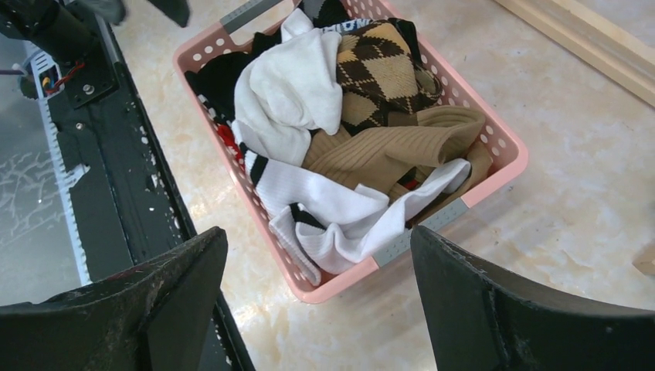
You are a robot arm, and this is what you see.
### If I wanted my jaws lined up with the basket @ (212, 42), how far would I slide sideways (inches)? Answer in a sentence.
The left-right offset of the basket @ (212, 42) with respect to the end effector is 4.6 inches left.

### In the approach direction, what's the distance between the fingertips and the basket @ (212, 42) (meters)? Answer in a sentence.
In the pointing direction, the distance still to close between the jaws and the basket @ (212, 42) is 0.266 meters.

